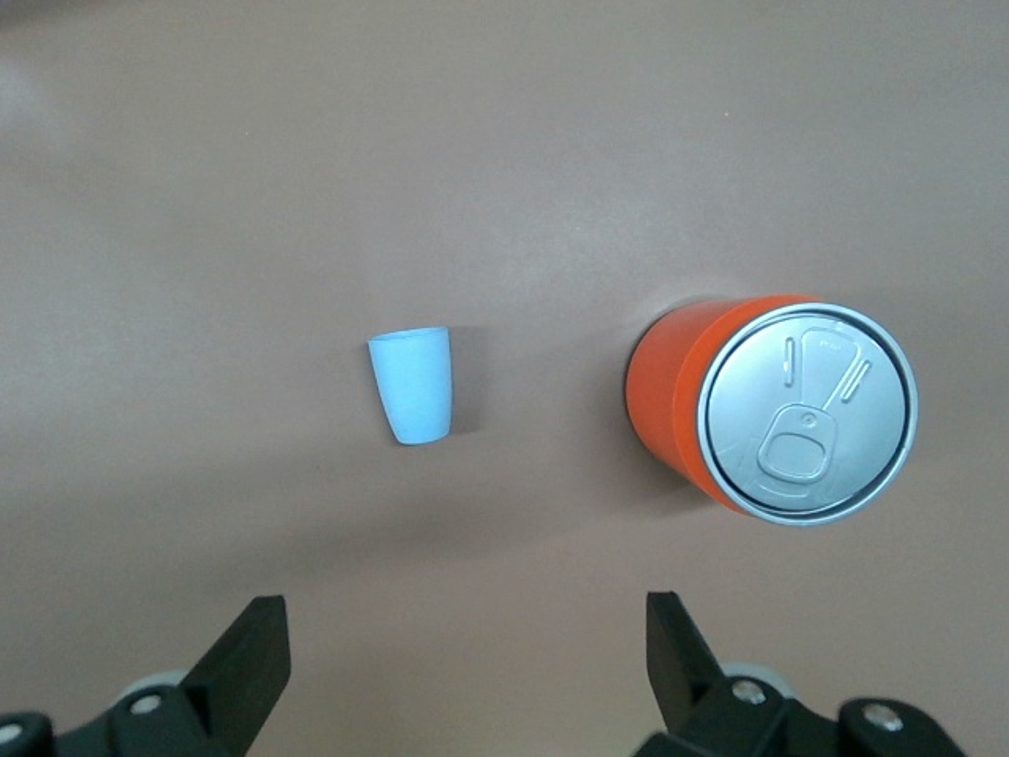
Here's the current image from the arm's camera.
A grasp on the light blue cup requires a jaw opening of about 7 cm.
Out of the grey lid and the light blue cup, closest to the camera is the grey lid.
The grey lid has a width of 16 cm.
